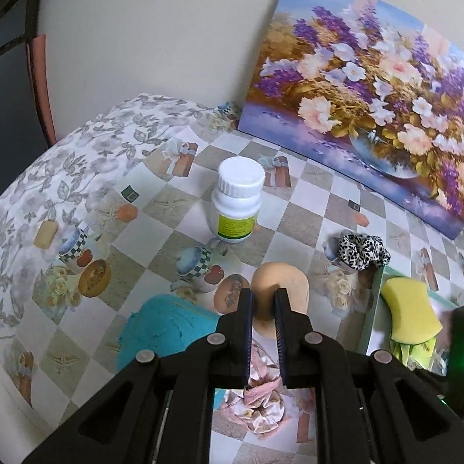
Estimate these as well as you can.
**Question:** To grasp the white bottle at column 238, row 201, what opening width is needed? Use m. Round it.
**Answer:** About 0.06 m across.

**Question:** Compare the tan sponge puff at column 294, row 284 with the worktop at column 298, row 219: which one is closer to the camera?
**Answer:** The tan sponge puff is the nearer one.

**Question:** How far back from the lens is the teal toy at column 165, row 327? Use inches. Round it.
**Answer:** It's roughly 6 in from the lens.

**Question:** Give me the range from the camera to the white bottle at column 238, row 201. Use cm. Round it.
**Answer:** Somewhere near 24 cm.

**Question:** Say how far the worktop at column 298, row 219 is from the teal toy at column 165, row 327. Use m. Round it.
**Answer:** Around 0.25 m.

